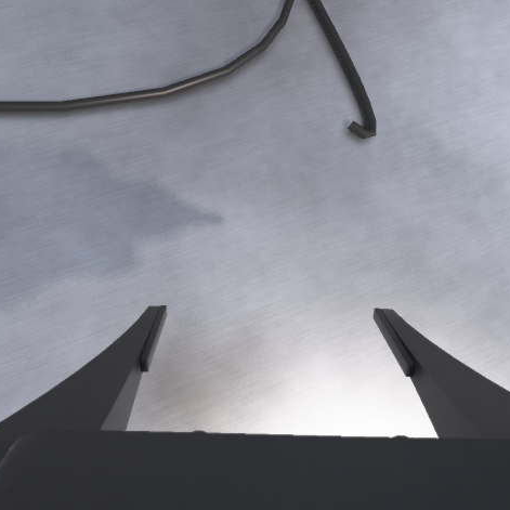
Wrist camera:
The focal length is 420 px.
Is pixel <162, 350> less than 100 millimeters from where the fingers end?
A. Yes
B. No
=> A.
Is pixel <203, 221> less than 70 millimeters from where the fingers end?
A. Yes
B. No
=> B.
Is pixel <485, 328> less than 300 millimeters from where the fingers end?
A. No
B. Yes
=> B.
